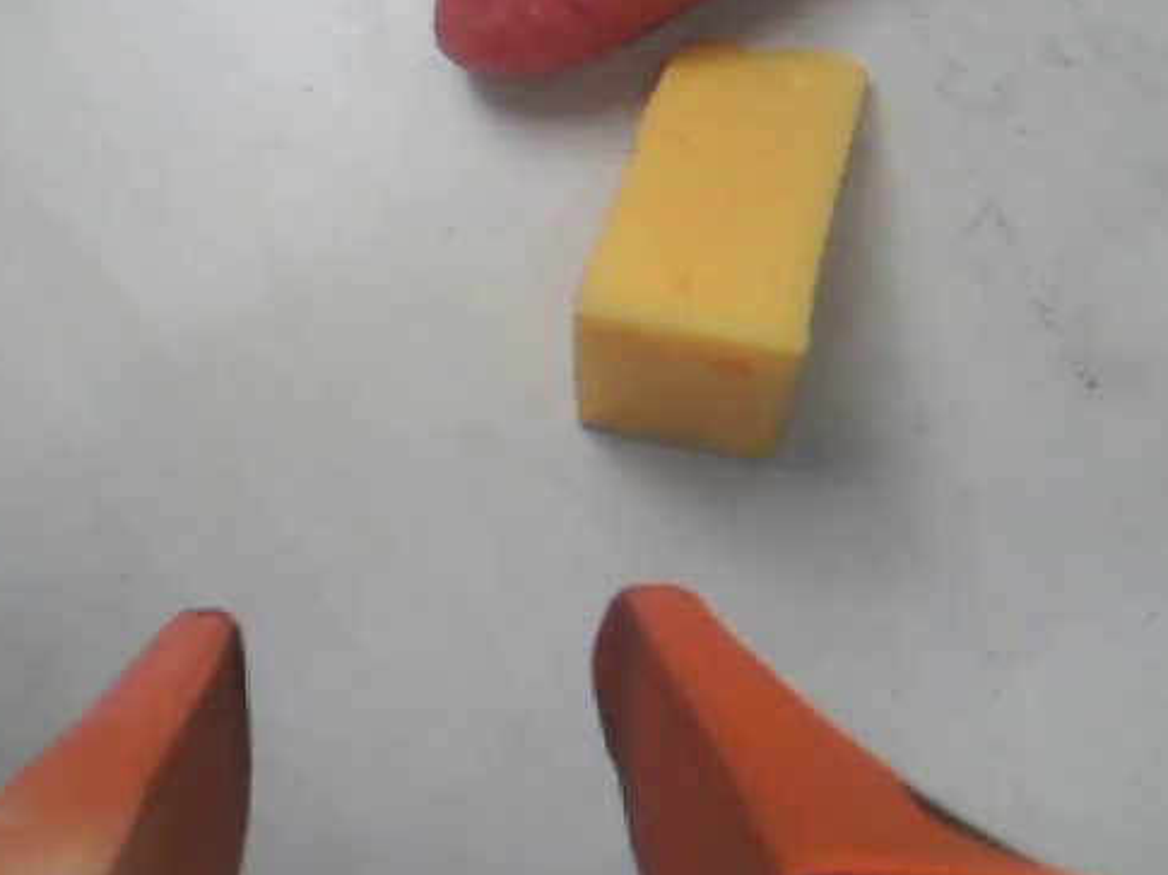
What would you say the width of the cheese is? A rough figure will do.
3 centimeters
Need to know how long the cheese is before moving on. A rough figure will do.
7 centimeters
